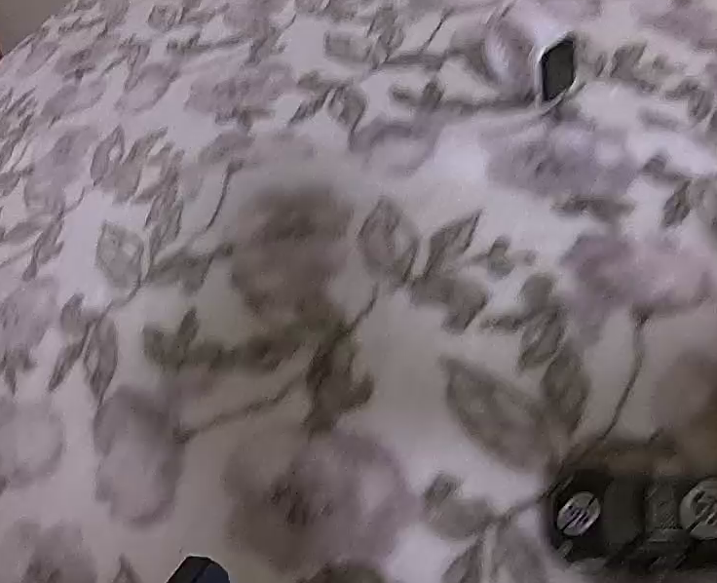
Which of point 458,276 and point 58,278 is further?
point 58,278

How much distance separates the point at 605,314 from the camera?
0.758ft

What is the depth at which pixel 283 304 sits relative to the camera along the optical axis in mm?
262

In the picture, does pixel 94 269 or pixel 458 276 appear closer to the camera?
pixel 458 276

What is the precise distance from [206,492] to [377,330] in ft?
0.312

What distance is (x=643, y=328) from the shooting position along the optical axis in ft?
0.734

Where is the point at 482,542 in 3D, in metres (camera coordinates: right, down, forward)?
(0.041, 0.085, 0.189)

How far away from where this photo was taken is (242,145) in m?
0.334

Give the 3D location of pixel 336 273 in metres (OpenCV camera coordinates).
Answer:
(-0.010, -0.008, 0.266)

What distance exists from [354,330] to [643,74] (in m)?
0.237

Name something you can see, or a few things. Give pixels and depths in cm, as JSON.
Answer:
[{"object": "floral bedsheet", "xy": [83, 311], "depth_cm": 28.8}]

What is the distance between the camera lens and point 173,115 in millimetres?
371

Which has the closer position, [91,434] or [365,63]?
[91,434]

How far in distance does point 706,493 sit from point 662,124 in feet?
0.695

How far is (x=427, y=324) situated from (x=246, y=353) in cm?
7.7

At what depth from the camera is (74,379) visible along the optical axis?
0.265 meters

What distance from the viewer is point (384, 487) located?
0.207m

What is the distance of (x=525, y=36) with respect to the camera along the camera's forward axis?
279mm
